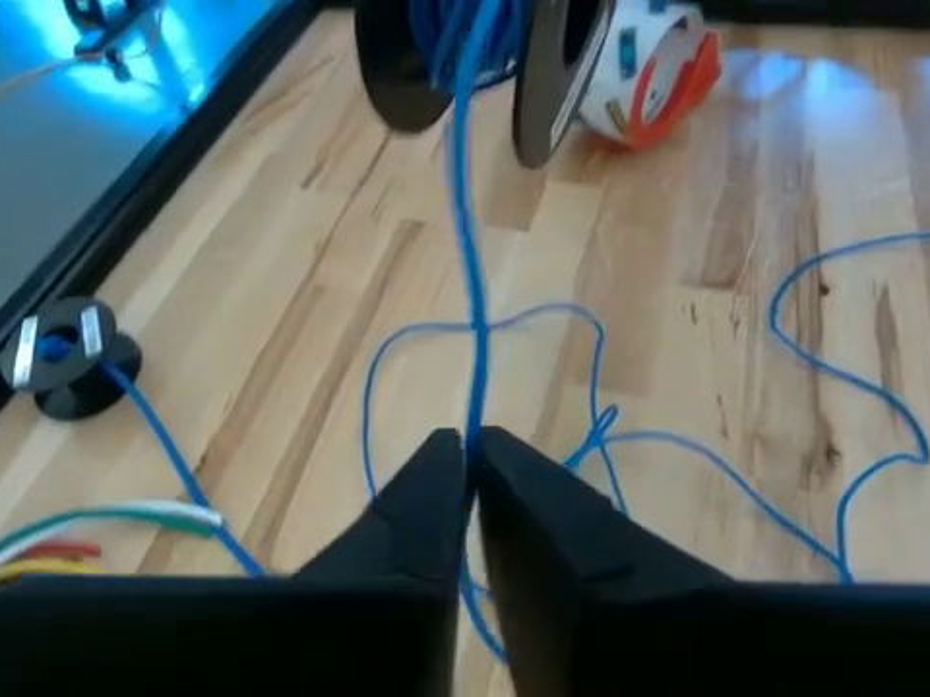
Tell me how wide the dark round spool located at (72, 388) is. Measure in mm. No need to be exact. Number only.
74
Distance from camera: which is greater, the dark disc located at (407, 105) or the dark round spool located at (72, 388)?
dark round spool
